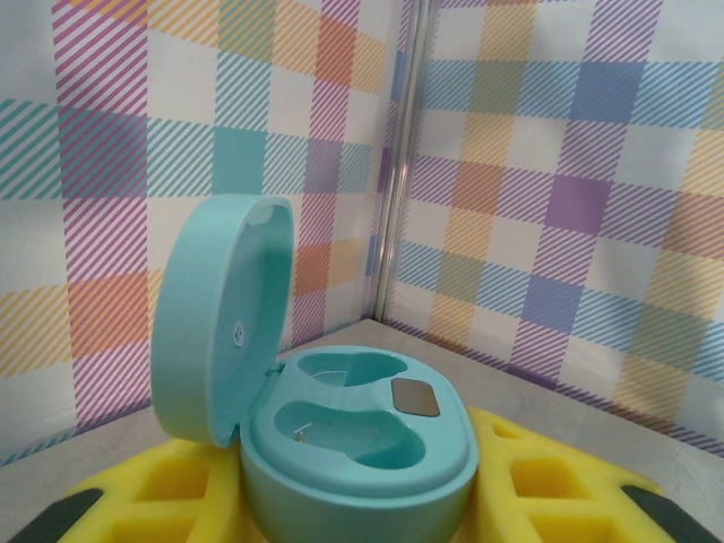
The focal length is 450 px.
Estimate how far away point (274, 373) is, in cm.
8.8
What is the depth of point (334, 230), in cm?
81.1
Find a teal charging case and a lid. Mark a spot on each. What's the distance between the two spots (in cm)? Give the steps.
Teal charging case: at (358, 444), depth ≈ 7.4 cm
Lid: at (192, 327), depth ≈ 5.6 cm
Gap across the image ≈ 3.0 cm
Depth gap = 7.4 - 5.6 = 1.8 cm
Distance = sqrt(gap across the image^2 + depth gap^2) = sqrt(3.0^2 + 1.8^2) = 3.5 cm
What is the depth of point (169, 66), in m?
0.49
